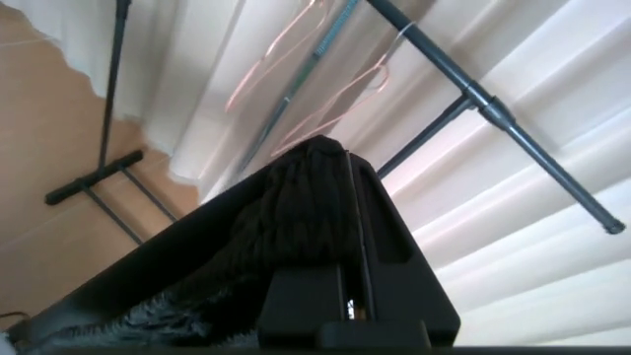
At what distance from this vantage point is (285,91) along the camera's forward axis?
974 mm

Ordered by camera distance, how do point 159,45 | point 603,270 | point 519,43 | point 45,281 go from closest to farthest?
point 519,43 < point 603,270 < point 45,281 < point 159,45

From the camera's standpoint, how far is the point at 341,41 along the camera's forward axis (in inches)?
32.04

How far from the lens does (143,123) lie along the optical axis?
1.509m

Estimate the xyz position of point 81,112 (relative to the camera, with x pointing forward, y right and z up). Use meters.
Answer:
(1.437, -1.038, 0.284)

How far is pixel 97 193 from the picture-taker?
4.185ft

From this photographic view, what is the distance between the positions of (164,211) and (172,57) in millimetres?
626

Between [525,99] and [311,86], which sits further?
[311,86]

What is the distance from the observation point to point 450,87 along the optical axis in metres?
0.747

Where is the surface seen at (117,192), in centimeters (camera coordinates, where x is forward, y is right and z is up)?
(131.9, -80.1, -6.8)

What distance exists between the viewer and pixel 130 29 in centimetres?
119.7

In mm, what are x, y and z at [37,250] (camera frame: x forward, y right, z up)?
(1081, -929, -254)

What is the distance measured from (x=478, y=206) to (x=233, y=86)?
85.3cm

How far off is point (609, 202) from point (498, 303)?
17.89 inches

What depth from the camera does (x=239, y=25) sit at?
0.937 metres

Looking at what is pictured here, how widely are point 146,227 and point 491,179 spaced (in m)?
1.245

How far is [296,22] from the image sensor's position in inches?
34.80

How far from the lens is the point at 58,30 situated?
1.476 metres

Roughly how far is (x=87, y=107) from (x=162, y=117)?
0.404 meters

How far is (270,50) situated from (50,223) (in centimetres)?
99.1

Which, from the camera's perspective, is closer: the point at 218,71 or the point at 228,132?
the point at 218,71

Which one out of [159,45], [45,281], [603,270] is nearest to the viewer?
[603,270]

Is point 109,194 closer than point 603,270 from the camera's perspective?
No
